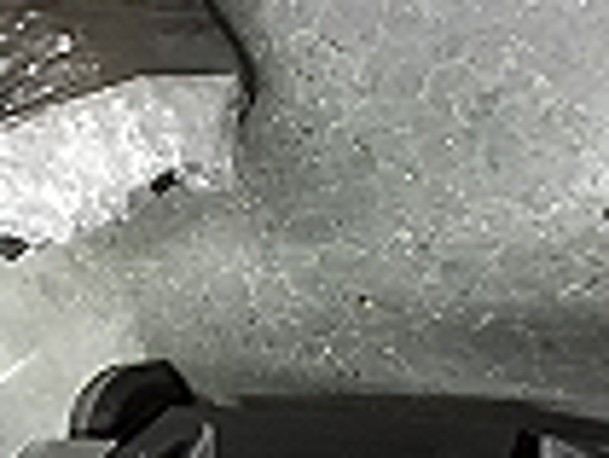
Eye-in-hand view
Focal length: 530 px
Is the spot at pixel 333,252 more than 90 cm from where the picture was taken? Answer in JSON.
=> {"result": false}
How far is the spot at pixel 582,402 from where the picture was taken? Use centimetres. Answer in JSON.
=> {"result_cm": 35.5}
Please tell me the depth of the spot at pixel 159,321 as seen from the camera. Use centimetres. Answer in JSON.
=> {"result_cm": 62.2}
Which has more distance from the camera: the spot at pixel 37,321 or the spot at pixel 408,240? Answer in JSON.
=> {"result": "spot at pixel 37,321"}
